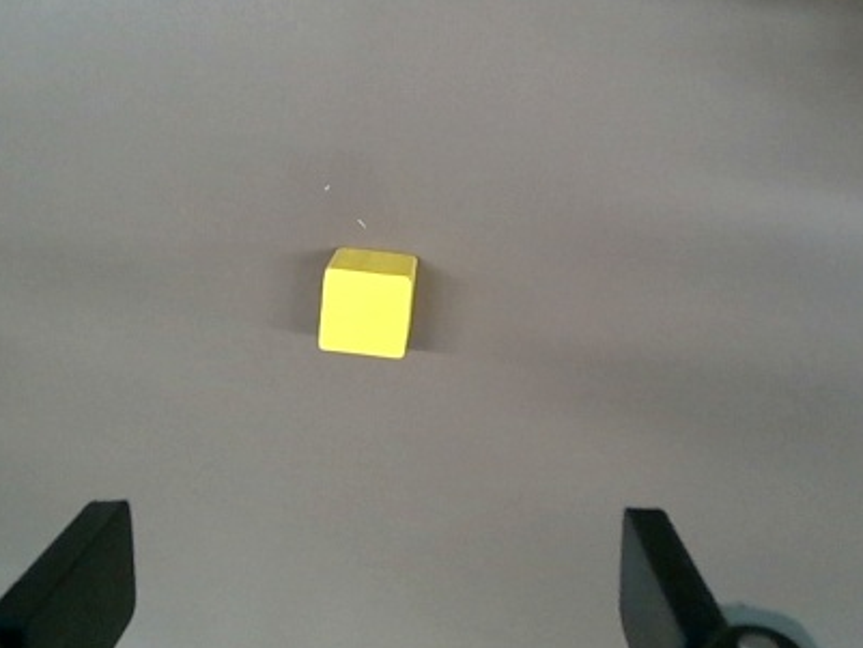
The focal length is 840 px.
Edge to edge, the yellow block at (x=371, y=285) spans 1.9 in.
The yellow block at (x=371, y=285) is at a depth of 18.4 in.
